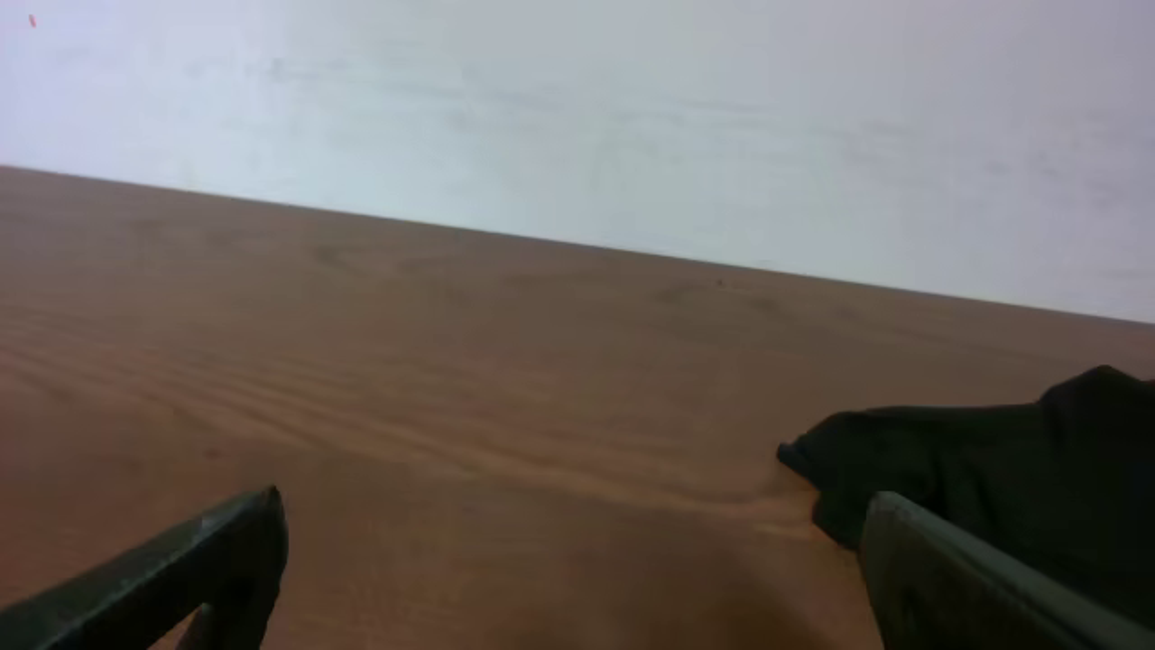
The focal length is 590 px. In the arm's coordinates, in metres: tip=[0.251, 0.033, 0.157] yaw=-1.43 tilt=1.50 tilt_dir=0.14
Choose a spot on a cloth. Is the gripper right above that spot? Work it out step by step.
Cloth: at (1033, 472)
Where the gripper would land: below the picture
Error right in the picture ≈ 0.268 m
Error up in the picture ≈ 0.186 m
Picture right, in the arm's axes = (cos(yaw), sin(yaw)) = (cos(-1.43), sin(-1.43)) = (0.140, -0.990)
Picture up, in the arm's axes = (-sin(yaw), cos(yaw)) = (0.990, 0.140)
Move = error right * picture right + error up * picture up = 0.268 * (0.140, -0.990) + 0.186 * (0.990, 0.140) = (0.222, -0.239) m
New position = tip + move = (0.251, 0.033) + (0.222, -0.239) = (0.473, -0.206) m
Distance to move = sqrt(0.222^2 + (-0.239)^2) = 0.326 m
Lined up (within 0.02 m)? 0.326 >= 0.02, so no
